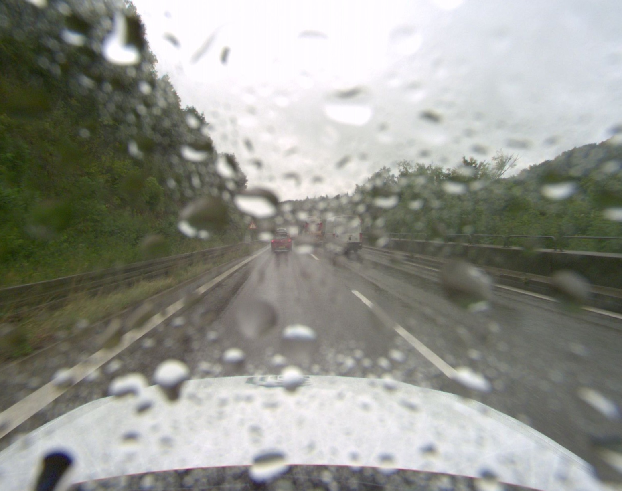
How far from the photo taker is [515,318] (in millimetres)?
7028

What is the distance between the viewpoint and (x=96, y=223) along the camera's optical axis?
1282 cm

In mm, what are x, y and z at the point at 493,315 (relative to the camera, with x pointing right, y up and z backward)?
(3087, -1174, -7153)

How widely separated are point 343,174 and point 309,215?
9.30 metres

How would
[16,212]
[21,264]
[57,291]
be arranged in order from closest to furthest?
[57,291]
[21,264]
[16,212]

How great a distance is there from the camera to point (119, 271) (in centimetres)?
851

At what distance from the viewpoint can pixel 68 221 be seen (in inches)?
498

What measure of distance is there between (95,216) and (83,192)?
3.72 feet

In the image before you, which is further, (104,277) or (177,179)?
(177,179)

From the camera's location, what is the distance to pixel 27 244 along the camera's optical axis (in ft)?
31.9

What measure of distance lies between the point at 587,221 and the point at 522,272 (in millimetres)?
4503

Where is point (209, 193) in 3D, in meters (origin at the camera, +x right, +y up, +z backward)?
(-12.85, 6.36, -46.91)

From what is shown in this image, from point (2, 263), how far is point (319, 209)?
43.8 meters

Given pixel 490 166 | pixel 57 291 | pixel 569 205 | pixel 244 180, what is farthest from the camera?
pixel 244 180

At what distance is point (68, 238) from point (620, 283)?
15324 mm

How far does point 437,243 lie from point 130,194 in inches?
690

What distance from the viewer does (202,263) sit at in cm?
1567

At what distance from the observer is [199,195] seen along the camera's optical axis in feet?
142

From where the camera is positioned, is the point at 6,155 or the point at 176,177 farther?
the point at 176,177

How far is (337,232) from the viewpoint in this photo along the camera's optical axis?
25647 mm

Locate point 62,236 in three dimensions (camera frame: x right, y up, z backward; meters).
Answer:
(-7.33, 0.26, -10.71)

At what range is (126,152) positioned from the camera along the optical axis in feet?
89.6

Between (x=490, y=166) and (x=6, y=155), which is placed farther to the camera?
(x=490, y=166)
